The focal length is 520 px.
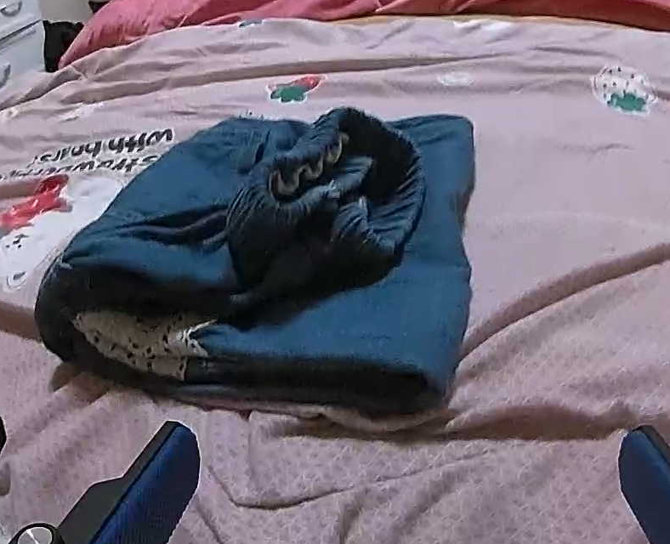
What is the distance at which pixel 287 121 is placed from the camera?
0.296 m

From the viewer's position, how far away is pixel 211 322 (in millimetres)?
204

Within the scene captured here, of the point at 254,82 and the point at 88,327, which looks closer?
the point at 88,327

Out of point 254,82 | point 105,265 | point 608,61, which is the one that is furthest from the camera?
point 254,82

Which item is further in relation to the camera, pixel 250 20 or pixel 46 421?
pixel 250 20

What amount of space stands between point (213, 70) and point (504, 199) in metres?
0.411

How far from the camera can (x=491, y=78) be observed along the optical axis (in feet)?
1.417

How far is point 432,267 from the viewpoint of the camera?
22.3 cm

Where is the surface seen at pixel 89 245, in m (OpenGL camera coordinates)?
(-0.104, 0.012, -0.202)

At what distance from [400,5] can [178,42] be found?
379mm

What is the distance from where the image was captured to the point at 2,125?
576 mm

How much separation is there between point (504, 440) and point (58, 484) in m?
0.175

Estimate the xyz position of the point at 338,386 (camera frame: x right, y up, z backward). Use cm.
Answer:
(0.1, -4.0, -18.0)

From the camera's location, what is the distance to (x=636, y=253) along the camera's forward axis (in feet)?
0.730

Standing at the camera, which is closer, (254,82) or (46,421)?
(46,421)

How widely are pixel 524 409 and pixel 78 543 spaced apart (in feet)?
0.464

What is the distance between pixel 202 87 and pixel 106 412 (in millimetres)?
437

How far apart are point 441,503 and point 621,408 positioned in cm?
6.9

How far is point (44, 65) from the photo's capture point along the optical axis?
1.516m

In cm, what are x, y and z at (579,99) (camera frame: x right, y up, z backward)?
(20.3, 15.0, -39.1)

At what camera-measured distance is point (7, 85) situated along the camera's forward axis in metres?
1.366

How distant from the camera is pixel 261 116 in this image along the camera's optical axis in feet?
1.465

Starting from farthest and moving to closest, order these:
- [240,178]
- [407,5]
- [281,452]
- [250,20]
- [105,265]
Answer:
1. [407,5]
2. [250,20]
3. [240,178]
4. [105,265]
5. [281,452]
